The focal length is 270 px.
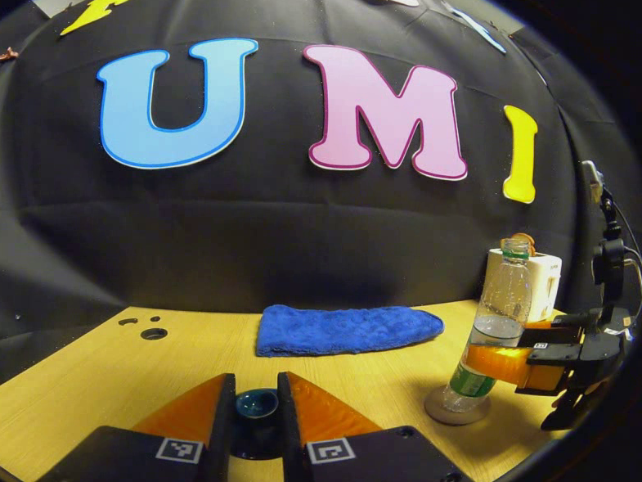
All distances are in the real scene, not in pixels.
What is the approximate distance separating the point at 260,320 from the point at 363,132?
446 mm

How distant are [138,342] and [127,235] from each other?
0.794 ft

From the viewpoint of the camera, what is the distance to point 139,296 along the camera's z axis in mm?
473

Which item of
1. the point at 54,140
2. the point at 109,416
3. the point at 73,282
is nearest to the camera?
the point at 109,416

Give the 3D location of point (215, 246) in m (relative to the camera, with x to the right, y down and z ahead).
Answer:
(-0.195, 0.011, 0.457)

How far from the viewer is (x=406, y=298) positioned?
57.5 cm

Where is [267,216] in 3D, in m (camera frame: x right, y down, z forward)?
(-0.094, -0.050, 0.454)

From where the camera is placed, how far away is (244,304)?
1.707ft

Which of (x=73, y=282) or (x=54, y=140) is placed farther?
(x=73, y=282)

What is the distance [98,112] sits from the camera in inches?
12.24

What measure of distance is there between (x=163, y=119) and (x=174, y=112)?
0.025m

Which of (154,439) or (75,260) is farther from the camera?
(75,260)

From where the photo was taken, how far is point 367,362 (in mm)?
367

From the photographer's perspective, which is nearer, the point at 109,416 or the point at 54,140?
the point at 109,416

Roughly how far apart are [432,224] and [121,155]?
622 mm

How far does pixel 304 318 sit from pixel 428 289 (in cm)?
30.8

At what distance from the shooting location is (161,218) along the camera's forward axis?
0.414 meters

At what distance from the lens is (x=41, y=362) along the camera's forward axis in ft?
0.582

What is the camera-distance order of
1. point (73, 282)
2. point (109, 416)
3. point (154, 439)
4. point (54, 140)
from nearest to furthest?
point (154, 439)
point (109, 416)
point (54, 140)
point (73, 282)

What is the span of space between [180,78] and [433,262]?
0.663 meters

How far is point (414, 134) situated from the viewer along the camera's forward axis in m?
0.458

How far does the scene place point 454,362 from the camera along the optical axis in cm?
35.4

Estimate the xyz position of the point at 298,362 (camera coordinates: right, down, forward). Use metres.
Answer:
(-0.025, 0.211, 0.362)
